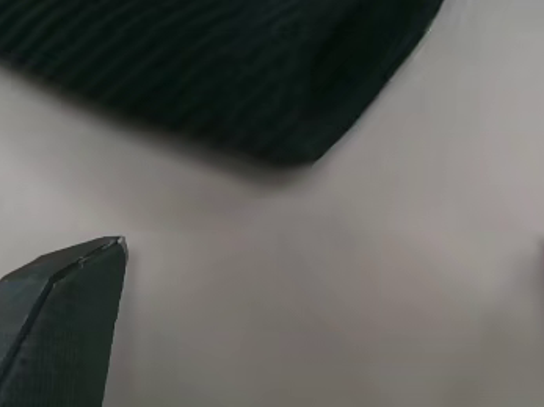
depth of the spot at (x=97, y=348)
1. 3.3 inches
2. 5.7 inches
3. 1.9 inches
1.
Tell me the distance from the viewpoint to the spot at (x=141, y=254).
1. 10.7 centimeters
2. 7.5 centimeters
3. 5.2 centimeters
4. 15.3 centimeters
1.
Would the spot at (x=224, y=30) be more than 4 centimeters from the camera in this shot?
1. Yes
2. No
1.
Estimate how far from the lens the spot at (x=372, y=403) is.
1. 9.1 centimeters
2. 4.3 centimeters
1.
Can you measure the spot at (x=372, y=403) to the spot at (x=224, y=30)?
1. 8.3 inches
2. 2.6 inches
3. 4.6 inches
2.
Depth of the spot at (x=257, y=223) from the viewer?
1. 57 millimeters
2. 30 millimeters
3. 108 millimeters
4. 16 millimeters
3.
